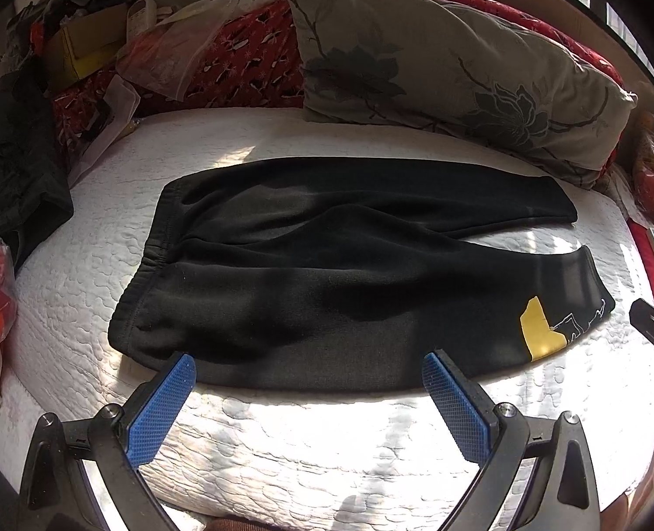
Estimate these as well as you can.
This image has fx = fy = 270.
farther from camera: the spot at pixel (x=408, y=151) or the spot at pixel (x=473, y=468)?
=> the spot at pixel (x=408, y=151)
The spot at pixel (x=264, y=454) is less than 4in from camera, true?
=> no
Compute the depth of the spot at pixel (x=381, y=334) in camera coordinates.
=> 7.3in
How far does the spot at pixel (x=508, y=277) lie from the point of view of this shot?
=> 8.5in
